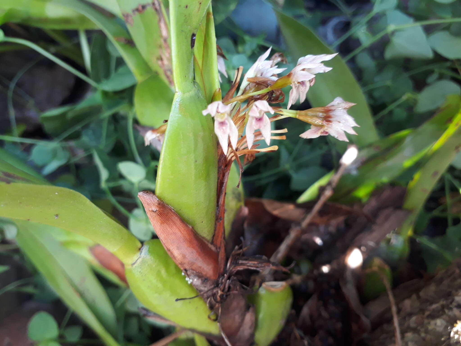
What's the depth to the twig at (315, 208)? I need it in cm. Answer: Around 17.5 centimeters.
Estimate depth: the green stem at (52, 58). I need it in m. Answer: Around 0.188 meters.
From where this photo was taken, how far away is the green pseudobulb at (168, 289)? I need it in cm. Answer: Around 13.3 centimeters.
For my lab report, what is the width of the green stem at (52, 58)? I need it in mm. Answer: Around 3 millimeters.
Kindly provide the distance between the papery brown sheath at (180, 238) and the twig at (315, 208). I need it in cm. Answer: Around 8.2 centimeters.
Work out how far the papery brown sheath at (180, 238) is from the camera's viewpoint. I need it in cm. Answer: Around 12.2 centimeters.
